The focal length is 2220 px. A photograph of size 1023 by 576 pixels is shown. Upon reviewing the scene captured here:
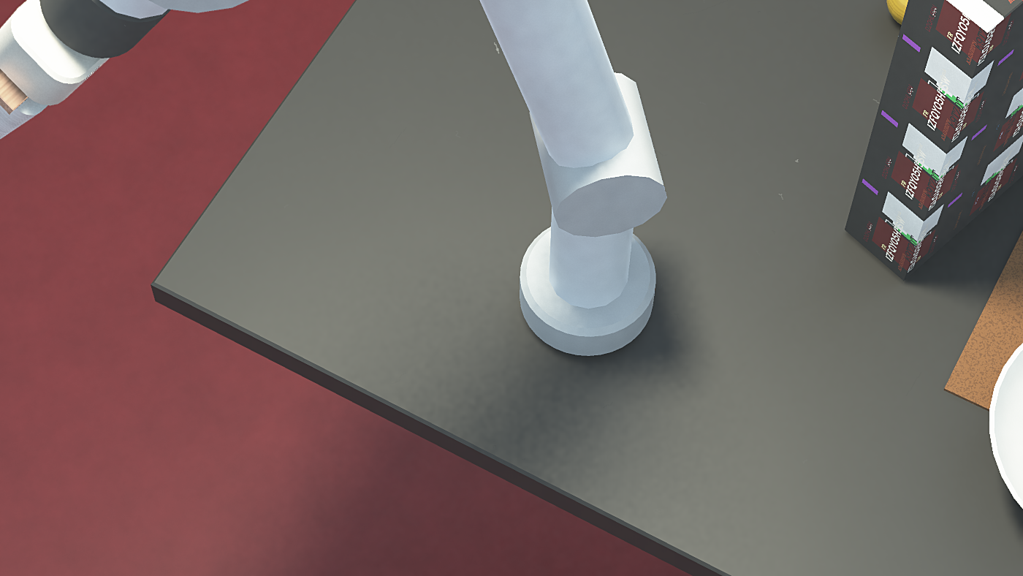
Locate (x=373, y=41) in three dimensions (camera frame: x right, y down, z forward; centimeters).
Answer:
(-9.7, -17.3, 156.2)

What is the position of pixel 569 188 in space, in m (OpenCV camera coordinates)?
(0.033, -0.057, 1.270)

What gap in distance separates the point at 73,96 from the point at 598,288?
48.89 inches

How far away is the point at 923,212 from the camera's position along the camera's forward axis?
1.394m

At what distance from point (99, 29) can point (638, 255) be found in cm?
52.1

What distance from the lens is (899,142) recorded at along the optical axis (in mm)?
1364

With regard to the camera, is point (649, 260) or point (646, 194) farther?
point (649, 260)

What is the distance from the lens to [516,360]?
144.3cm

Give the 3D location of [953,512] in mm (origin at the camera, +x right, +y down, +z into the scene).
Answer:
(277, 141, 1394)

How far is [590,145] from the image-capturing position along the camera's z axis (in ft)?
4.094

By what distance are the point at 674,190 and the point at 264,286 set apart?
0.932 feet

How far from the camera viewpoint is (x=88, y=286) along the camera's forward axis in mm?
2379

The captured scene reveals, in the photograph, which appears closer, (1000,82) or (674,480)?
(1000,82)

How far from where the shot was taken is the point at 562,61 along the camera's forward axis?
3.836 feet

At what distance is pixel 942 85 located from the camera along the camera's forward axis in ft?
4.223

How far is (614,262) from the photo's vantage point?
1.378 m

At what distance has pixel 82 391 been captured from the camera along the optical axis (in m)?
2.319

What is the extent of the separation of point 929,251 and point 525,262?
10.51 inches

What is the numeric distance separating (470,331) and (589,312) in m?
0.084

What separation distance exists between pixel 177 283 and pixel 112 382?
0.885 meters

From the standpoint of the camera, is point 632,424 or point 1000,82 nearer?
point 1000,82
